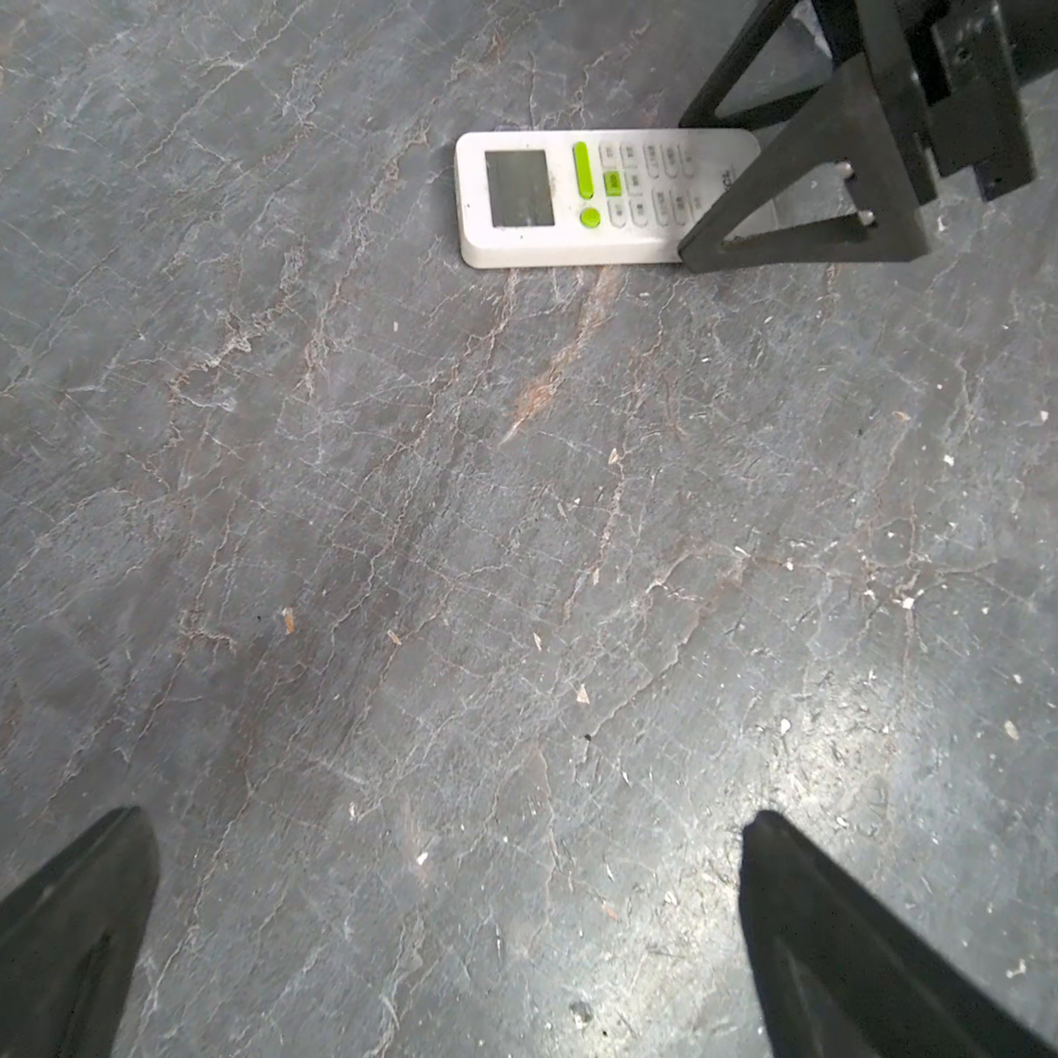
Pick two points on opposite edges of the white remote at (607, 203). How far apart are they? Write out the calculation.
Actual size ≈ 5.8 cm
Opposite edges: (606, 130), (608, 263)
Size in pixels = √((608 - 606)² + (263 - 130)²) = 133 px
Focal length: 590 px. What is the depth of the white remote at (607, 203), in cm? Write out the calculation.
Distance = focal length × actual size / size in pixels = 590 × 5.8 / 133 = 25.7 cm
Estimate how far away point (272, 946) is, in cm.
19.4
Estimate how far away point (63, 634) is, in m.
0.21
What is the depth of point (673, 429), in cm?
24.7
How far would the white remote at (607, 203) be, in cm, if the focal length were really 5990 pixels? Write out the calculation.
Distance = focal length × actual size / size in pixels = 5990 × 5.8 / 133 = 261.2 cm
